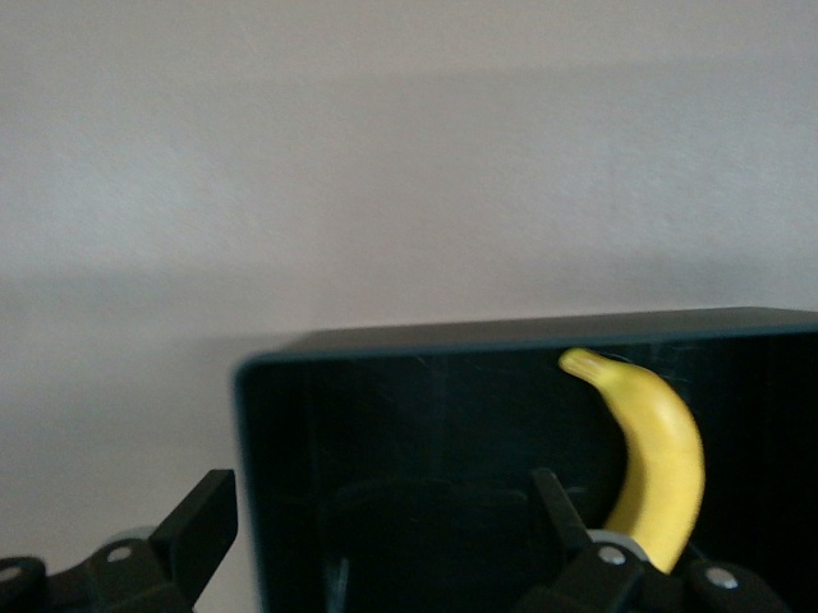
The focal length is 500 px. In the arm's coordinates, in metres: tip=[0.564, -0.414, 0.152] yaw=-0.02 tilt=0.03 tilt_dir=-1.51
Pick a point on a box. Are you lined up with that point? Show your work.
Box: at (393, 441)
Going straight down, the gripper lands at: (396, 381)
Offset right in the image ≈ -0.003 m
Offset up in the image ≈ -0.041 m
Image right, in the arm's axes = (cos(yaw), sin(yaw)) = (cos(-0.02), sin(-0.02)) = (1.000, -0.020)
Image up, in the arm's axes = (-sin(yaw), cos(yaw)) = (0.020, 1.000)
Move = offset right × image right + offset up × image up = -0.003 × (1.000, -0.020) + (-0.041) × (0.020, 1.000) = (-0.004, -0.041) m
New position = tip + move = (0.564, -0.414) + (-0.004, -0.041) = (0.560, -0.455) m
Length of the move = √((-0.004)² + (-0.041)²) = 0.041 m
Lined up (within 0.02 m)? 0.041 ≥ 0.02, so no
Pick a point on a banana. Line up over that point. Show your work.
Banana: at (655, 511)
Going straight down, the gripper lands at: (396, 381)
Offset right in the image ≈ 0.149 m
Offset up in the image ≈ -0.071 m
Image right, in the arm's axes = (cos(yaw), sin(yaw)) = (cos(-0.02), sin(-0.02)) = (1.000, -0.020)
Image up, in the arm's axes = (-sin(yaw), cos(yaw)) = (0.020, 1.000)
Move = offset right × image right + offset up × image up = 0.149 × (1.000, -0.020) + (-0.071) × (0.020, 1.000) = (0.148, -0.074) m
New position = tip + move = (0.564, -0.414) + (0.148, -0.074) = (0.712, -0.488) m
Length of the move = √(0.148² + (-0.074)²) = 0.165 m
Already lined up (within 0.02 m)? 0.165 ≥ 0.02, so no
